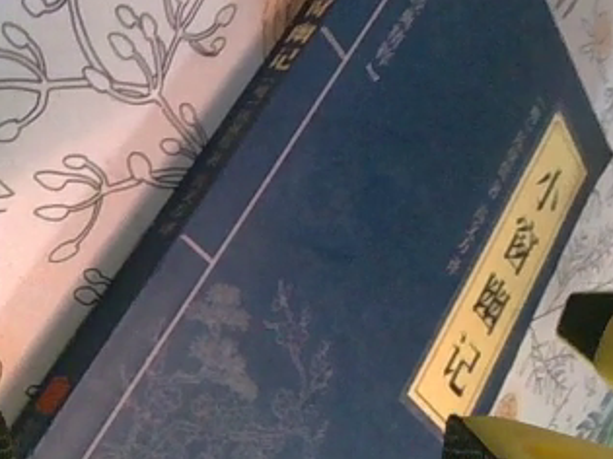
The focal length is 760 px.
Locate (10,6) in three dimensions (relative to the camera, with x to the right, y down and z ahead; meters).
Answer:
(-0.044, -0.033, 0.106)

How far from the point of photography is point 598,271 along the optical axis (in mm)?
300

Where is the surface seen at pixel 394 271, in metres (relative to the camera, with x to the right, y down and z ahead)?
(0.020, 0.009, 0.179)

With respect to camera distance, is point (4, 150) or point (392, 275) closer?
point (4, 150)

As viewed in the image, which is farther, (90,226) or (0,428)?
(90,226)

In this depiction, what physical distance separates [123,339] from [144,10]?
5.6 cm

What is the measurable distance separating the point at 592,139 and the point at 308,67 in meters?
0.133

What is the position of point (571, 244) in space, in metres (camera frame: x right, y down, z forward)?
(0.091, 0.004, 0.277)

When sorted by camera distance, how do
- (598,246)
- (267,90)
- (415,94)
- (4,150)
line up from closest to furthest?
1. (4,150)
2. (267,90)
3. (415,94)
4. (598,246)

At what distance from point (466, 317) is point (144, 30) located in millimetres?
122

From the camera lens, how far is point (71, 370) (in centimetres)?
12.4

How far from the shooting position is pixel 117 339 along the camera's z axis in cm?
12.5

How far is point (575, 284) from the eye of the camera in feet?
0.943

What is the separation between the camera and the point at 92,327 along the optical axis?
0.127 m

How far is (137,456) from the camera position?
0.133 meters

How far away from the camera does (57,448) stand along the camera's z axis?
0.396 feet

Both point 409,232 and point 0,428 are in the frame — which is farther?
point 409,232

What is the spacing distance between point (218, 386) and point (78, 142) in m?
0.054

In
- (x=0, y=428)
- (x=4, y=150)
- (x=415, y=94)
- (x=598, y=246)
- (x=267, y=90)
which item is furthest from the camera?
(x=598, y=246)

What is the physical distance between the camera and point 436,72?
175 mm

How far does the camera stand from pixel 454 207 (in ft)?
0.630

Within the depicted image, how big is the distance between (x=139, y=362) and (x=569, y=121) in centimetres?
15.5

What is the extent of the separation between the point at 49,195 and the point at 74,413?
0.036 metres
